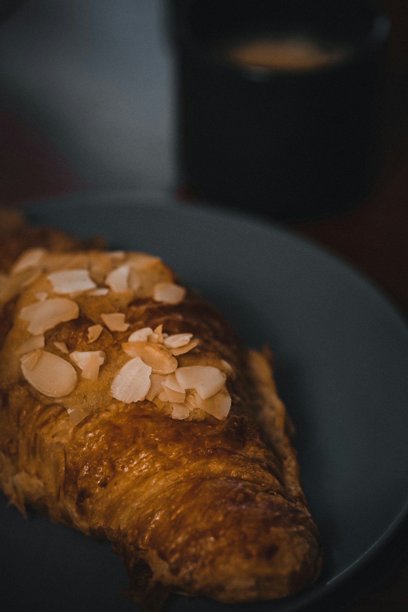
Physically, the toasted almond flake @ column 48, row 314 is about 0.017m in length.
